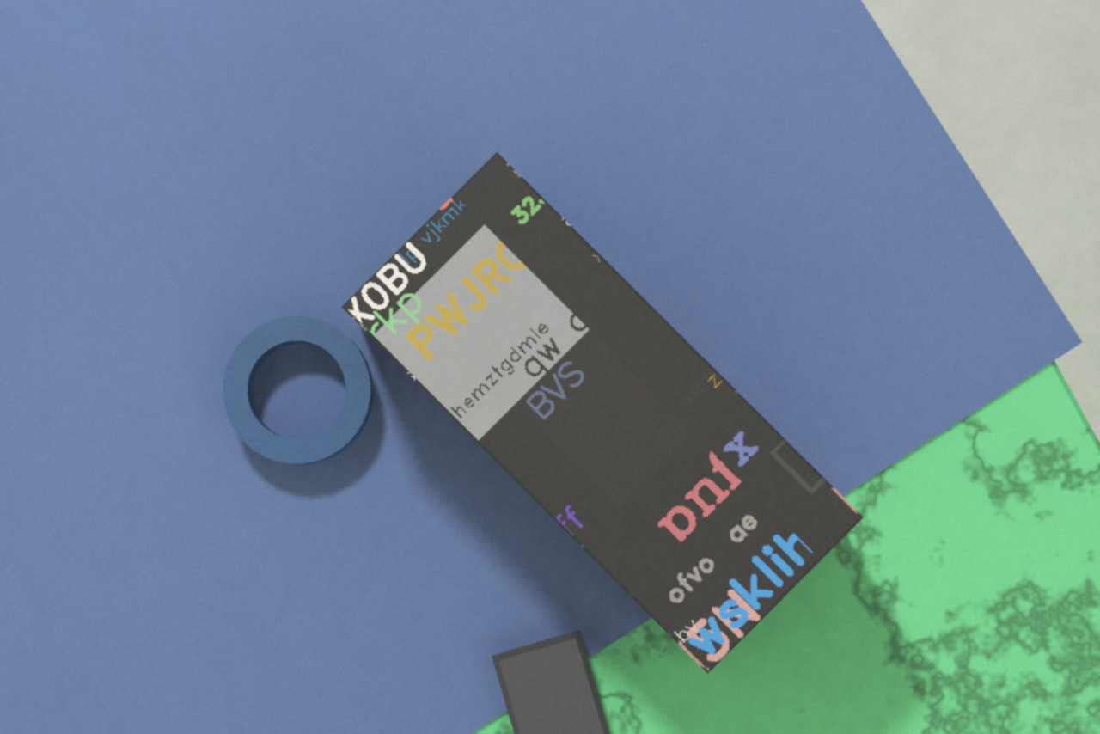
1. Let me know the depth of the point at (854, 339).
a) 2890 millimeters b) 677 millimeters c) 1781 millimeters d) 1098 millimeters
d)
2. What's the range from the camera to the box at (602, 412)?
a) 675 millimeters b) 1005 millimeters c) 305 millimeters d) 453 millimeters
b)
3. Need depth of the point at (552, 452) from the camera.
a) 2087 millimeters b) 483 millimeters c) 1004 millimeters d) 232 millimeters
c)
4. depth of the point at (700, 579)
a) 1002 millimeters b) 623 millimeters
a)
